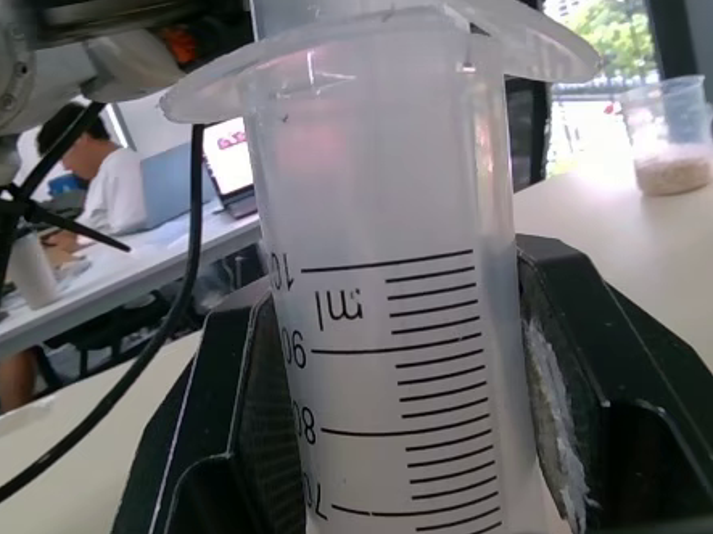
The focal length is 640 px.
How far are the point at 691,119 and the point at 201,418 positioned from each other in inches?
24.62

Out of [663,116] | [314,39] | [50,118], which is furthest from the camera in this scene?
[663,116]

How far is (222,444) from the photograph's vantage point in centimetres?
6.3

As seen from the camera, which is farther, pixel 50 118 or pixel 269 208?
pixel 50 118

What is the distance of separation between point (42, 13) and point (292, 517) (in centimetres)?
9.1

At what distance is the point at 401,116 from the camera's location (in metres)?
0.07

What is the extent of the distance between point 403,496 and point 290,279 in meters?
0.03

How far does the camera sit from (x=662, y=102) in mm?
580

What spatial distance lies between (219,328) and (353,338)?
0.02 meters

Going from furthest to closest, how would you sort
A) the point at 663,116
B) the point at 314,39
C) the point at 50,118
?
the point at 663,116, the point at 50,118, the point at 314,39

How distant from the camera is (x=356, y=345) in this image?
0.248ft

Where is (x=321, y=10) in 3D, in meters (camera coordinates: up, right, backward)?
(0.032, -0.004, -0.079)

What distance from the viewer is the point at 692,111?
0.58 meters

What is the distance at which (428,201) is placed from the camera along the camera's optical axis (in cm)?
7.4

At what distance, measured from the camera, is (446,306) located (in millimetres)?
75

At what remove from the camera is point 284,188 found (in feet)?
0.26

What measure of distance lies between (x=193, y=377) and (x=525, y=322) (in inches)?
1.67

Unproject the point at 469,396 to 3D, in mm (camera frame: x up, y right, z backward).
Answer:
(-16, 13, -77)

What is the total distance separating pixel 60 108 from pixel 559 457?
194 millimetres

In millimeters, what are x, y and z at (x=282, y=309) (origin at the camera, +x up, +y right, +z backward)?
(-5, -10, -82)

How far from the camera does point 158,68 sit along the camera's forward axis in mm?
173

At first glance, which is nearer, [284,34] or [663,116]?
[284,34]
